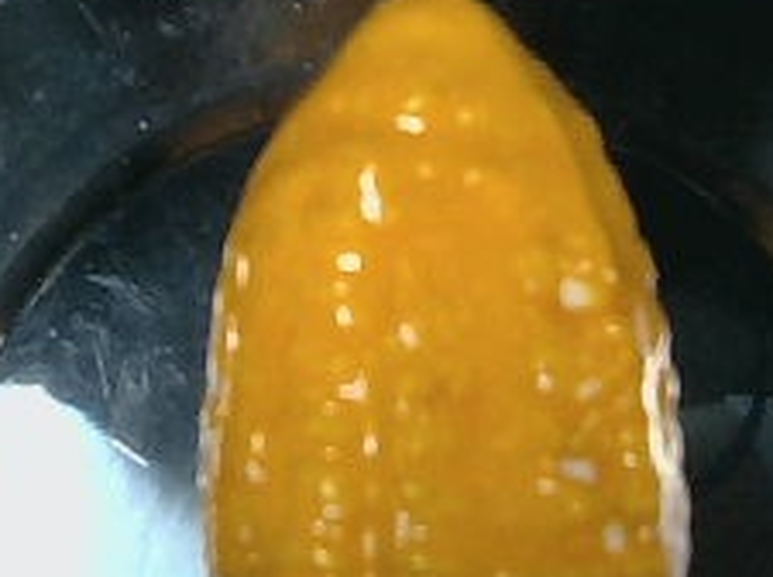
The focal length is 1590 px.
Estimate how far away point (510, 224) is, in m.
0.120
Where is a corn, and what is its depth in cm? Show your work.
Pixel: (441, 448)
Edges: (204, 458), (678, 458)
Apparent size = 678 - 204 = 474 px
Actual size ≈ 3.6 cm
Distance = focal length · actual size / apparent size = 1590 · 3.6 / 474 = 12.1 cm
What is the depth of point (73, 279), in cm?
21.3
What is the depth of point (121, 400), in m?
0.214
